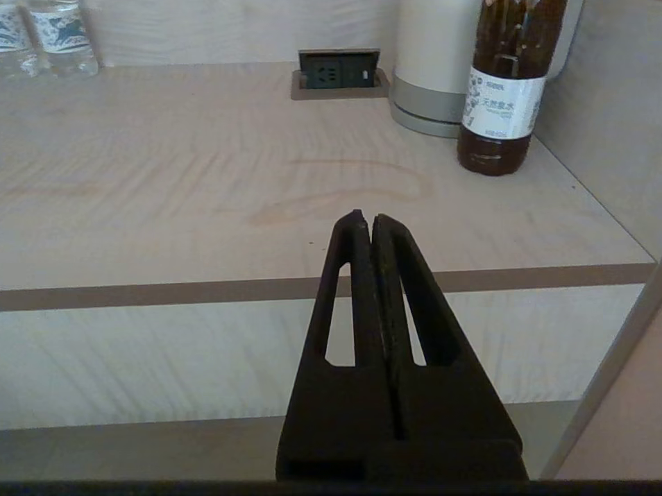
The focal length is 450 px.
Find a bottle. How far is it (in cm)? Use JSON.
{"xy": [520, 21], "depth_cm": 32.4}
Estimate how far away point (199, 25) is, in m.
0.654
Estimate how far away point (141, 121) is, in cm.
52.0
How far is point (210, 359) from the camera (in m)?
0.339
